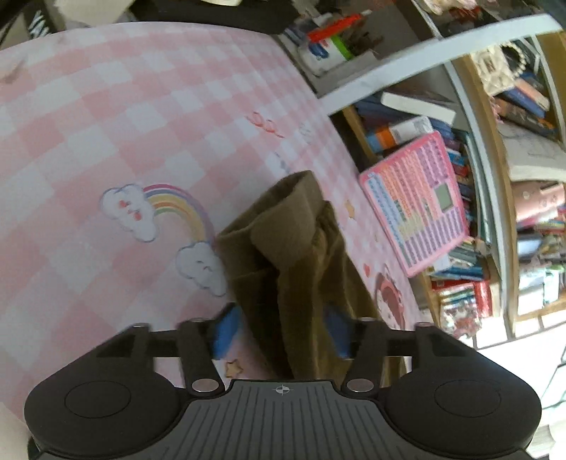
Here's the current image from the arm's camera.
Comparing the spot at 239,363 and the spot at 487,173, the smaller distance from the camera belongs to the spot at 239,363.
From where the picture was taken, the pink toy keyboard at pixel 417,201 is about 52.5 cm away.
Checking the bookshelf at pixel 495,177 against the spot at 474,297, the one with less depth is the bookshelf at pixel 495,177.
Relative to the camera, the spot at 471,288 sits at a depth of 75.0 cm.
